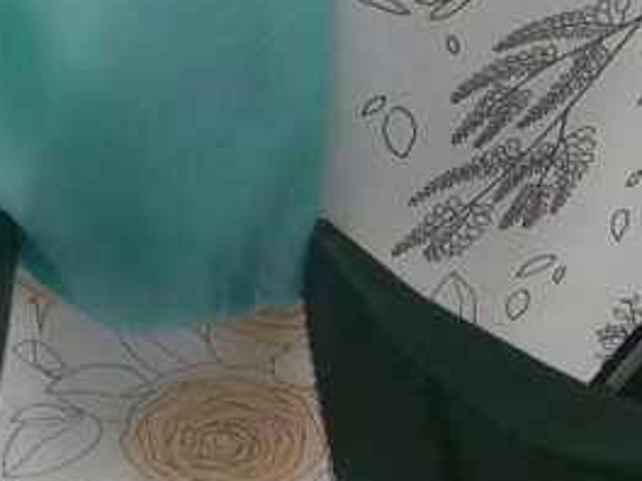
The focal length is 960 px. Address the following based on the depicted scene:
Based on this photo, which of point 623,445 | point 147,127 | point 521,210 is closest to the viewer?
point 623,445

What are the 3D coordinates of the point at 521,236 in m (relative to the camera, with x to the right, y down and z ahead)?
(0.031, -0.001, 0.159)

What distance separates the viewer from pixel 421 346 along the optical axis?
0.096 m

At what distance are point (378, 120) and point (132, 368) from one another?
6.5 centimetres

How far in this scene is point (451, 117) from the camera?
0.142 metres

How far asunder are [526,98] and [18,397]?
10.3 centimetres

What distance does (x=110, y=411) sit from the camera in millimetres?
178

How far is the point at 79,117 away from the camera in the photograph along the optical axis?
0.127m

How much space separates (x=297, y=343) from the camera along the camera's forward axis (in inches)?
6.71

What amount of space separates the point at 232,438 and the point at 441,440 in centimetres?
11.4

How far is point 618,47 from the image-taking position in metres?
0.137

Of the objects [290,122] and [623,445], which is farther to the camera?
[290,122]

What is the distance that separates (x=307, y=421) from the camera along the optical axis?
18.4 centimetres

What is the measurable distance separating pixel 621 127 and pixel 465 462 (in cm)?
8.9

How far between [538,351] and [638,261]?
2.4cm

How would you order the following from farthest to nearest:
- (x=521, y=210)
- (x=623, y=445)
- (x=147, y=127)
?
(x=521, y=210) → (x=147, y=127) → (x=623, y=445)

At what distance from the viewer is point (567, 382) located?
0.295 feet

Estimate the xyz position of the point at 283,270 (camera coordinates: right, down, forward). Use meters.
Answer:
(-0.006, 0.005, 0.151)

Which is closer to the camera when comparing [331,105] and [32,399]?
[331,105]

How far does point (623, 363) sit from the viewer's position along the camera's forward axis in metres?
0.181

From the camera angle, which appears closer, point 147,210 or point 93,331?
point 147,210

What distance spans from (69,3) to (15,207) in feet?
0.116

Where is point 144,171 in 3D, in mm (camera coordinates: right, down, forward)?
(-25, -10, 133)
